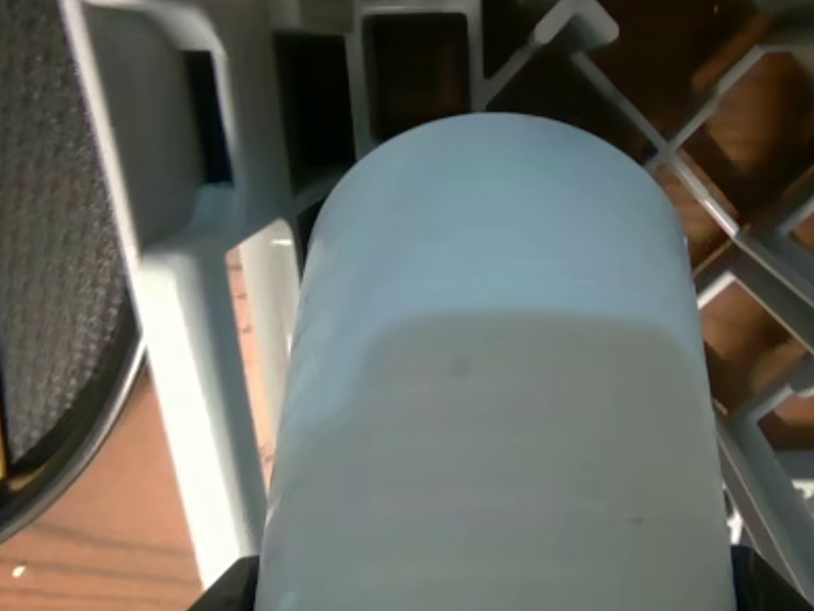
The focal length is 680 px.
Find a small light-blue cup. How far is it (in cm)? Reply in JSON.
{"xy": [493, 389], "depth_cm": 7.8}
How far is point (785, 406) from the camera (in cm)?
20.6
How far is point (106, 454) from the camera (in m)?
0.219
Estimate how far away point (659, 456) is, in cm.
7.9
